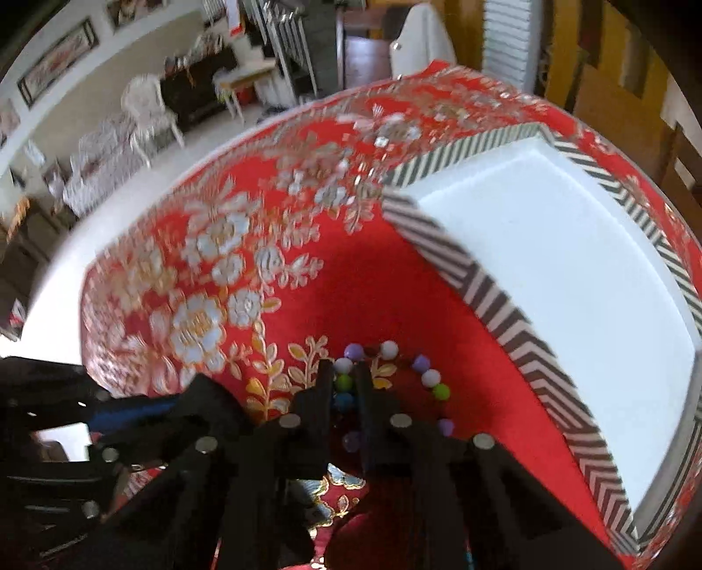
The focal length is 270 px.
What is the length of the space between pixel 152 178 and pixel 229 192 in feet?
8.65

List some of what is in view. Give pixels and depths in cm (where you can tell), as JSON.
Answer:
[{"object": "red tablecloth", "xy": [351, 285], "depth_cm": 16.3}, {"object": "bead bracelet", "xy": [391, 382]}, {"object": "striped tray", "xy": [505, 307], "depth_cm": 10.7}]

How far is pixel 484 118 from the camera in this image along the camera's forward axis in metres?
0.25

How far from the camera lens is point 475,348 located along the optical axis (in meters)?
0.13

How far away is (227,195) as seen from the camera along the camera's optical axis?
23.0 cm

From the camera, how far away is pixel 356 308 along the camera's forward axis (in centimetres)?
15.6

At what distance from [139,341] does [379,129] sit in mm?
310

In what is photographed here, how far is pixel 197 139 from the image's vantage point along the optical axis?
6.924 feet

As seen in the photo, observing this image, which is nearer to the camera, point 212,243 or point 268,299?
point 268,299

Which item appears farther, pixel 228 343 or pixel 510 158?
pixel 510 158

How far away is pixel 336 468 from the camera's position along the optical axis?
0.381 ft

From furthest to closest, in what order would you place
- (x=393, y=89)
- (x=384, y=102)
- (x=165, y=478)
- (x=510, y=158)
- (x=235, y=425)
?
(x=393, y=89) > (x=384, y=102) > (x=510, y=158) > (x=235, y=425) > (x=165, y=478)

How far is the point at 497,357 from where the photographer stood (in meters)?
0.13

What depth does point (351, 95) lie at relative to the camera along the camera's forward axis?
12.40 inches

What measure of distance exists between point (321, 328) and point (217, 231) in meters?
0.13

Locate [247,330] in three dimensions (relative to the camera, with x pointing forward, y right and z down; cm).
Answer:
(15.9, -5.7, 1.9)

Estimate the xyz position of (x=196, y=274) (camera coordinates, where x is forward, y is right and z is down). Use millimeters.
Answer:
(188, -111, -20)

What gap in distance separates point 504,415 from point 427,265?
0.10 meters
